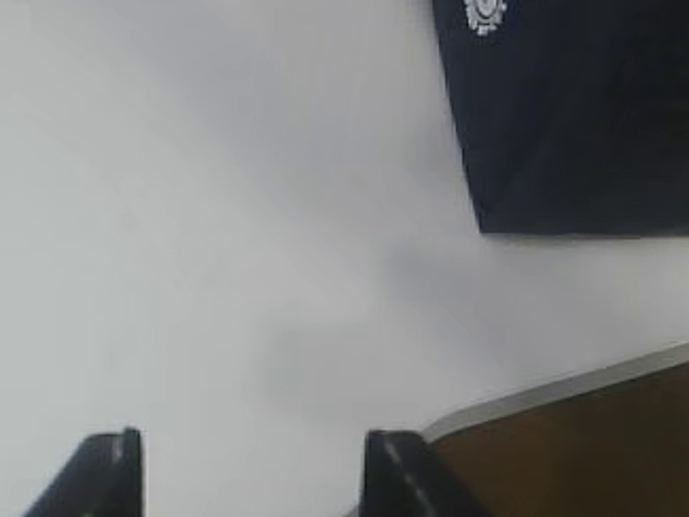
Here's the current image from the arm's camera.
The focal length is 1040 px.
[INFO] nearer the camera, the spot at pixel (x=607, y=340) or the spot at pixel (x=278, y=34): spot at pixel (x=607, y=340)
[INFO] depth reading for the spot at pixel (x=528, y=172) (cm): 35.5
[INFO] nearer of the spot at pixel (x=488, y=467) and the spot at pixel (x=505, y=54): spot at pixel (x=505, y=54)
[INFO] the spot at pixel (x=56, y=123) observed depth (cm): 40.7
